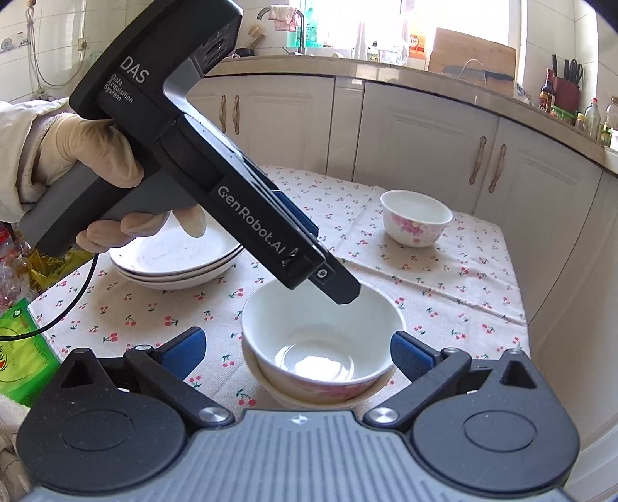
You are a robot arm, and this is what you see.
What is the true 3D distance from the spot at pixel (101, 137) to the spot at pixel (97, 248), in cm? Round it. Just about 7 cm.
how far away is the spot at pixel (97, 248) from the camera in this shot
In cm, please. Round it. It's roughly 15 cm from the lens.
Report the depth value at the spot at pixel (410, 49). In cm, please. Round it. That's 89 cm.
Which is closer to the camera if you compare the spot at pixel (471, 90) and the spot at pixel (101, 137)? The nearer one is the spot at pixel (101, 137).
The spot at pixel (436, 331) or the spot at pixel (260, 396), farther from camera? The spot at pixel (436, 331), by depth.
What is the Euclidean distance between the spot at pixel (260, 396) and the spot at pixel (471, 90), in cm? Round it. That's roughly 75 cm.
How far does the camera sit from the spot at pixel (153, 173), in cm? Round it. Approximately 13 cm.
